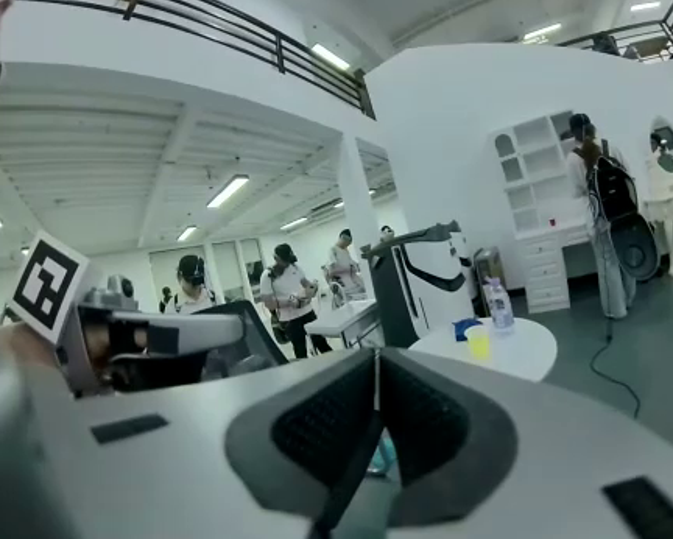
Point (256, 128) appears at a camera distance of 7.3 feet.
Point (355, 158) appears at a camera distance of 7.7 feet.
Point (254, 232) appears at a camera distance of 19.4 feet.
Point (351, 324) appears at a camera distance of 6.6 feet.
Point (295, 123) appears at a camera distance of 6.4 feet.
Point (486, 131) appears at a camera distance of 6.5 feet.
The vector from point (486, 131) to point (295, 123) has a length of 6.9 feet.
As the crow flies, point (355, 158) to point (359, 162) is 0.2 feet.
